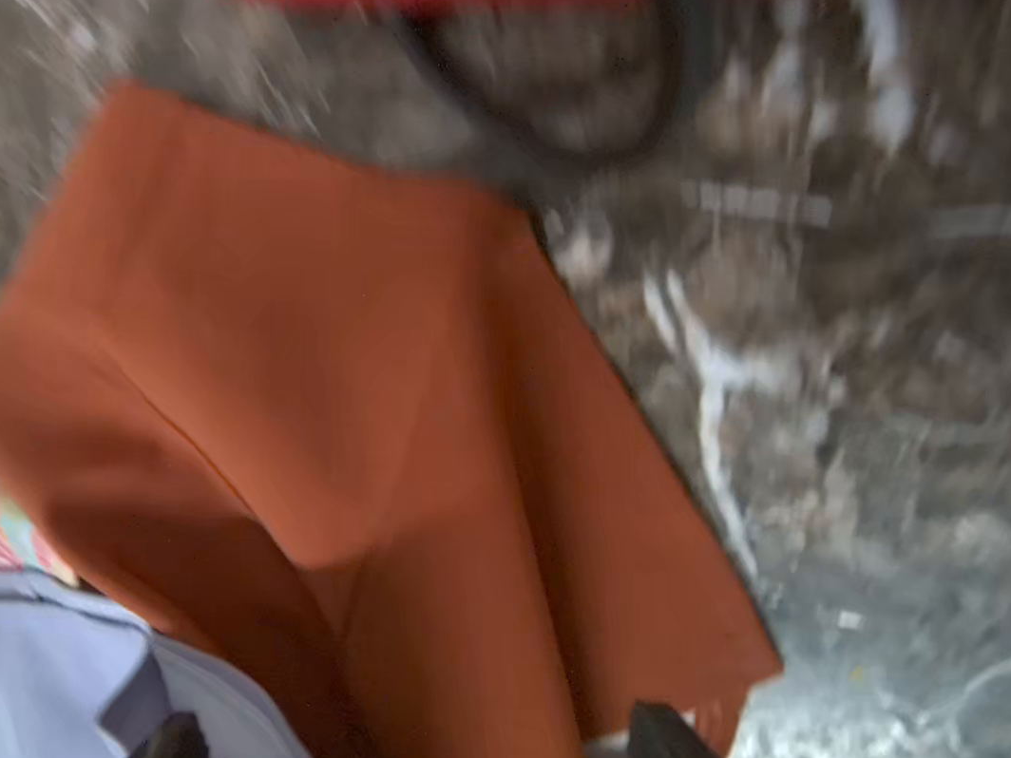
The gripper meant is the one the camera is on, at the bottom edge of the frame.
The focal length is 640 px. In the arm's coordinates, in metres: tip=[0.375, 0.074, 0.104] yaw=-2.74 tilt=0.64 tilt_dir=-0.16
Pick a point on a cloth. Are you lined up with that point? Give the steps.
Cloth: pixel (311, 424)
Going straight down, the gripper lands at: (596, 546)
Error right in the picture ≈ -0.072 m
Error up in the picture ≈ 0.027 m
Picture right, in the arm's axes = (cos(yaw), sin(yaw)) = (cos(-2.74), sin(-2.74)) = (-0.920, -0.391)
Picture up, in the arm's axes = (-sin(yaw), cos(yaw)) = (0.391, -0.920)
Move = error right * picture right + error up * picture up = -0.072 * (-0.920, -0.391) + 0.027 * (0.391, -0.920) = (0.077, 0.003) m
Target = tip + move = (0.375, 0.074) + (0.077, 0.003) = (0.452, 0.077) m
Length of the move = sqrt(0.077^2 + 0.003^2) = 0.077 m
Lined up (within 0.02 m)? 0.077 >= 0.02, so no
